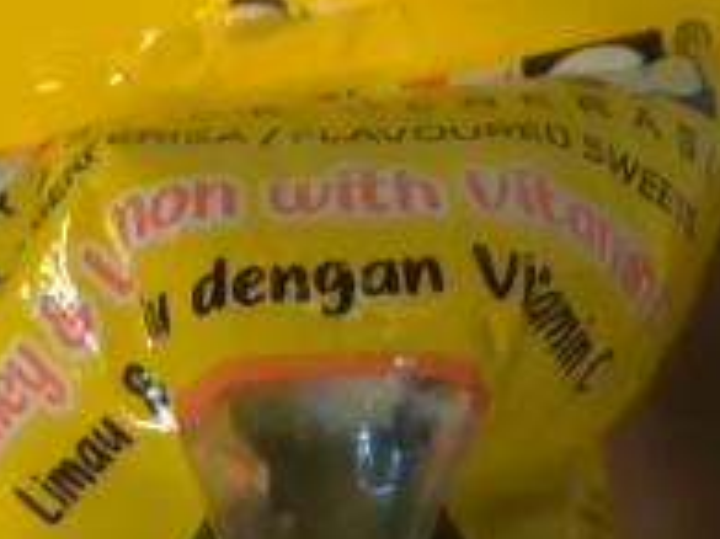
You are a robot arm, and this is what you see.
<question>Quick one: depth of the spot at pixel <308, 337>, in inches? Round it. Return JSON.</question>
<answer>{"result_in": 3}</answer>
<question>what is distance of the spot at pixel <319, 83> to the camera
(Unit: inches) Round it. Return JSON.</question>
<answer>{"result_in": 4}</answer>
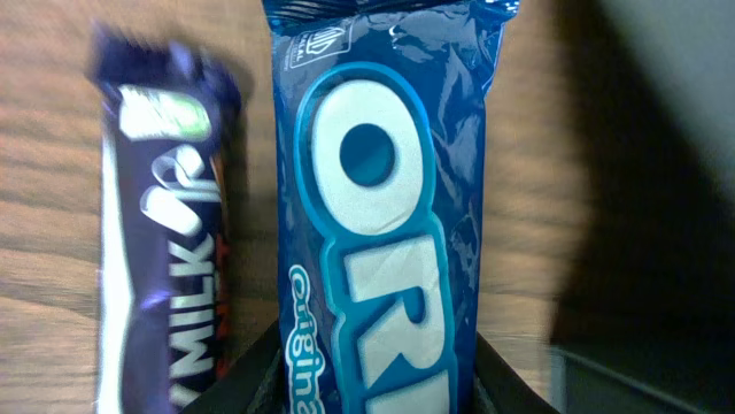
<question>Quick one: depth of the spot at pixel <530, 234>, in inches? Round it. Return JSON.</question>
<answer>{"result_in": 5}</answer>
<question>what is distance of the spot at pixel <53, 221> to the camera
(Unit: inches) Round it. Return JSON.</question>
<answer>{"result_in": 4}</answer>
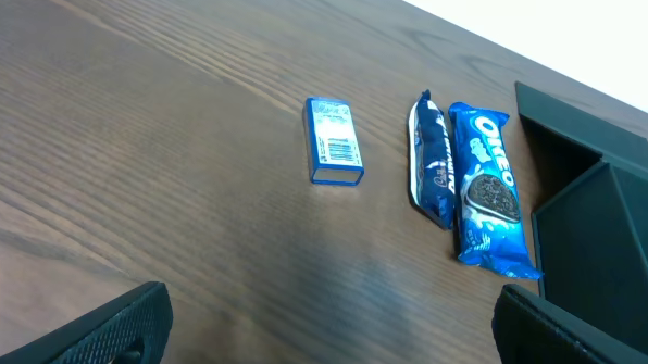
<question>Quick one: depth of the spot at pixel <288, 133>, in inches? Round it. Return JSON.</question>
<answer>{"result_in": 12}</answer>
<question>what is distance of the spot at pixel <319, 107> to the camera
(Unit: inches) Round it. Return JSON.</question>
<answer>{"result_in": 12}</answer>
